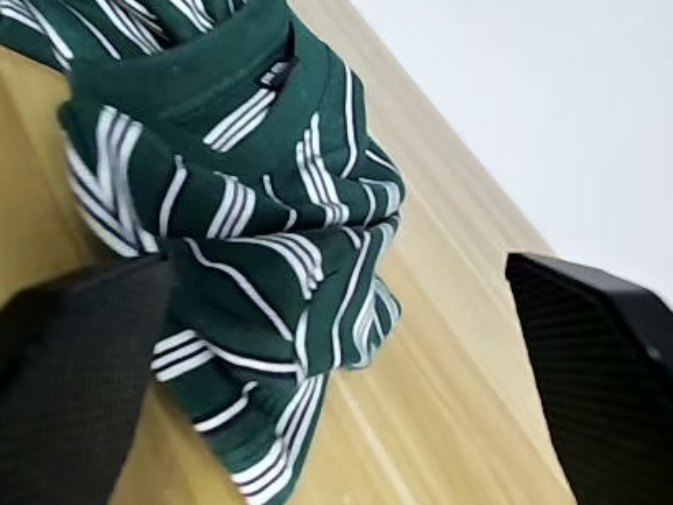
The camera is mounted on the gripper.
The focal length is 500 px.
Q1. At what distance from the camera does the surface at (570, 303) appear? Use mm.
A1. Roughly 80 mm

Q2. How much distance separates the camera from the surface at (517, 277)? Use mm.
A2. Roughly 99 mm

Q3. Along the viewing direction, how far away is the surface at (361, 479)? Use mm.
A3. Roughly 221 mm

